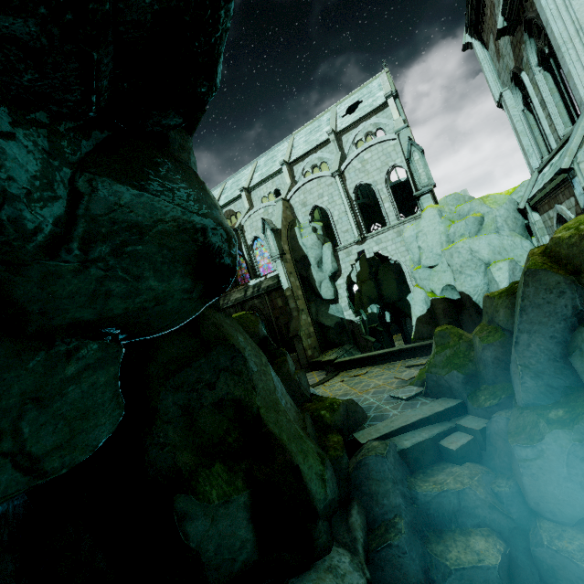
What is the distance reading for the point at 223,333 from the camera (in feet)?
24.7

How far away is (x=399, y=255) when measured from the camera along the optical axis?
23757 mm

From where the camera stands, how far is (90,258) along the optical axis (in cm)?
390

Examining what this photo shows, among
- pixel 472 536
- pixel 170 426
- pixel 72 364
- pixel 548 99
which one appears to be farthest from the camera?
pixel 548 99

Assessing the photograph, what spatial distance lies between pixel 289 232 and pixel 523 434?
886 inches

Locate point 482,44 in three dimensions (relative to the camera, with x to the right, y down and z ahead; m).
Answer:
(9.94, -12.96, 15.23)

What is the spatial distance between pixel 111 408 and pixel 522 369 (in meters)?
8.96

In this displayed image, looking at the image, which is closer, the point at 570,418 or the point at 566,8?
the point at 570,418

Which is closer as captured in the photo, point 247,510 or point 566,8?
point 247,510

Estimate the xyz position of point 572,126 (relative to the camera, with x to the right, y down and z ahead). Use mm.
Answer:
(9973, -5887, 10357)

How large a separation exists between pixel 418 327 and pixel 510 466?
1147cm

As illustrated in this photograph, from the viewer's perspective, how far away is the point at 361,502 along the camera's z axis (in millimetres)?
7463

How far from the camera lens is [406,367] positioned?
15.7 m

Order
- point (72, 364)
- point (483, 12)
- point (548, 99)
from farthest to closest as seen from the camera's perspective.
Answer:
point (483, 12) > point (548, 99) > point (72, 364)

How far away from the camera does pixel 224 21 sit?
4.31 m

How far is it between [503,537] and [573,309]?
545 centimetres

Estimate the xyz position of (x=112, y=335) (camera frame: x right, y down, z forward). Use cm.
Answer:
(-295, 72, 482)

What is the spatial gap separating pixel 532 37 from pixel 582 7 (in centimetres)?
333

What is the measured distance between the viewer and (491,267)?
1408cm

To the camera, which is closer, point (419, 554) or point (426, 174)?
point (419, 554)

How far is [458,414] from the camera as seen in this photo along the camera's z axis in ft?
30.7

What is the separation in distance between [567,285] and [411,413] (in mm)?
5637

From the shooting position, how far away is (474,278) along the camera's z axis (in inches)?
594
